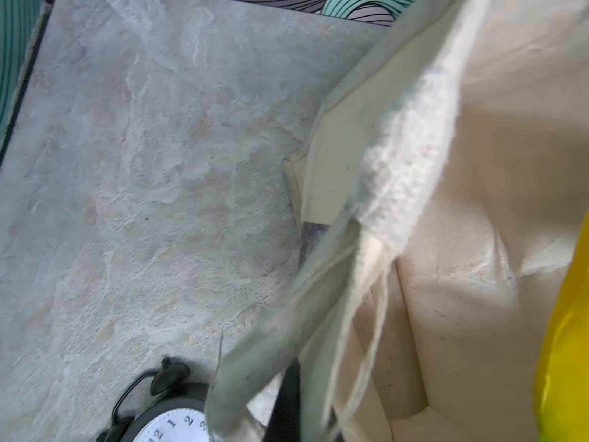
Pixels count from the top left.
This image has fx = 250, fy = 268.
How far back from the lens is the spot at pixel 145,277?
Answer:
284 mm.
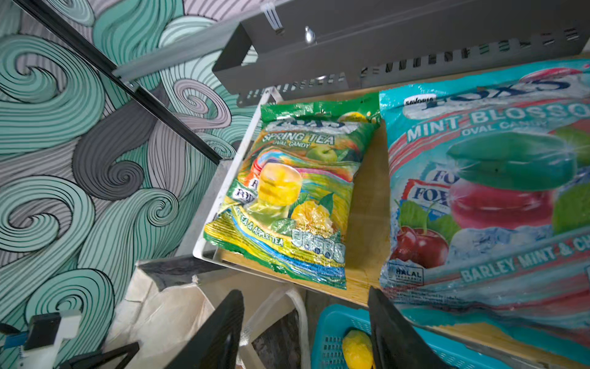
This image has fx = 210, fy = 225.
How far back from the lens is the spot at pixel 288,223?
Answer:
153 mm.
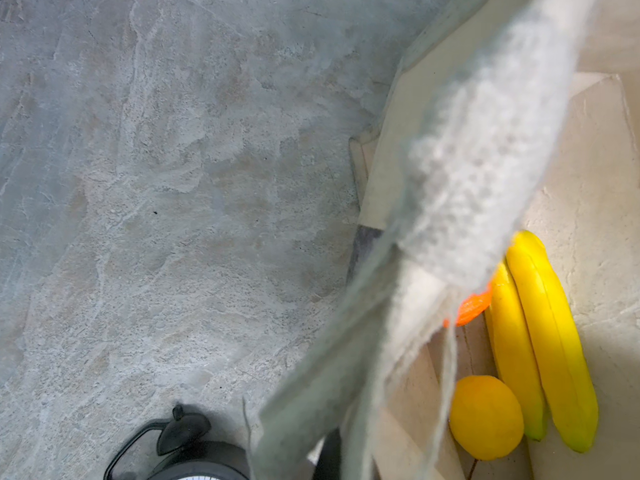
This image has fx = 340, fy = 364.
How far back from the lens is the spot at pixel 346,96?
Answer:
356 mm.
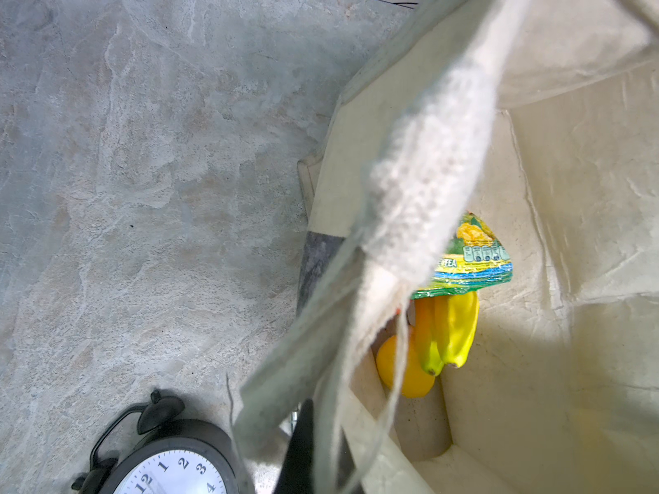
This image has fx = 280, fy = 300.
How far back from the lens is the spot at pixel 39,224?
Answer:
248 mm.
